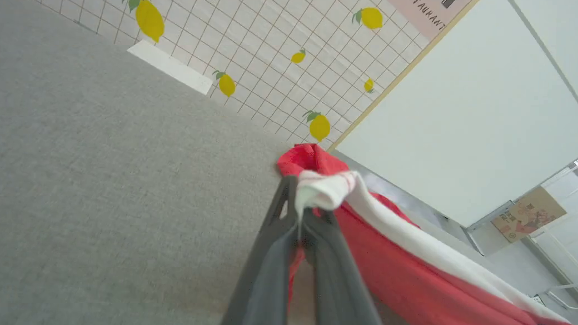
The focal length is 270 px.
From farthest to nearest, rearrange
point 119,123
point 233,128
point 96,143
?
point 233,128 → point 119,123 → point 96,143

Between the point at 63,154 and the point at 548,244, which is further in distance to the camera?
the point at 548,244

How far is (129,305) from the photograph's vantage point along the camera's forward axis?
144mm

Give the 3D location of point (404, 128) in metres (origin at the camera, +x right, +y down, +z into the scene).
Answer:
(0.495, -0.149, 1.160)

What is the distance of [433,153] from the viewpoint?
124.7cm

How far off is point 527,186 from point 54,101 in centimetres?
188.4

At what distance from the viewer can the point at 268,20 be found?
723 millimetres

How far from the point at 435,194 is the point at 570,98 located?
0.687m

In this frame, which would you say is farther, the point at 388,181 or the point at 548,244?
the point at 548,244

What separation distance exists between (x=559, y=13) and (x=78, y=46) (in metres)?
1.377

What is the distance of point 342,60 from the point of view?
79.3cm

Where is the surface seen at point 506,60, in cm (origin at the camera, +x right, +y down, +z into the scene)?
(81.1, -38.2, 98.6)

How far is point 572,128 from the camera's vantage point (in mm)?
1181

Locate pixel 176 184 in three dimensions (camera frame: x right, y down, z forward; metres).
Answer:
(-0.090, 0.017, 0.215)

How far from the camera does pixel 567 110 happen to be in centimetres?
112.7

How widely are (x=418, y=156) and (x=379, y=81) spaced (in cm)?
57.4

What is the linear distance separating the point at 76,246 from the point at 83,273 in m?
0.017

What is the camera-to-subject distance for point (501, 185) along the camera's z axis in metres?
1.396

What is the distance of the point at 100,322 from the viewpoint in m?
0.132

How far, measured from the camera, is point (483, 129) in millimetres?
1177

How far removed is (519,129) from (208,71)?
4.349 ft

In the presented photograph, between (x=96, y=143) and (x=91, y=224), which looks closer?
(x=91, y=224)

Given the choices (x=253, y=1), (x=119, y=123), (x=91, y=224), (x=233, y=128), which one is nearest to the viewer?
(x=91, y=224)
